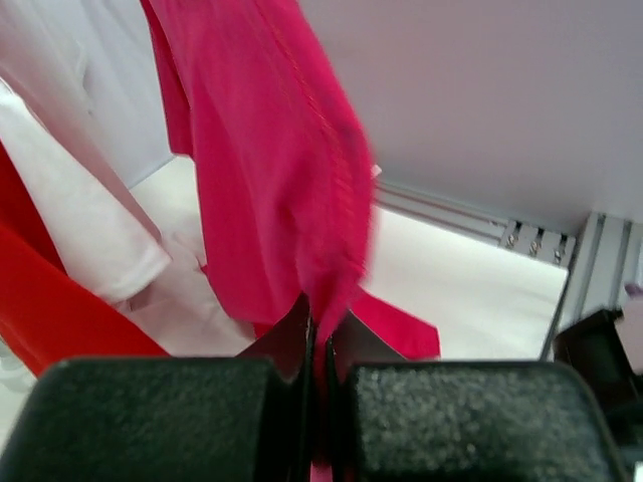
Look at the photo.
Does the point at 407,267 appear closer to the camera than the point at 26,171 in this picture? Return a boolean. false
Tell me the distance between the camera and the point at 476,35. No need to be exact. About 47cm.
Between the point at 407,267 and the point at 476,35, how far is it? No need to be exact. Best guess: 29cm.
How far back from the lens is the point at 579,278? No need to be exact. Approximately 46cm.
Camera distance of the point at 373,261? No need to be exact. Roughly 53cm from the viewpoint.
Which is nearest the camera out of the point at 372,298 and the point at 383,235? The point at 372,298 is closer to the camera.
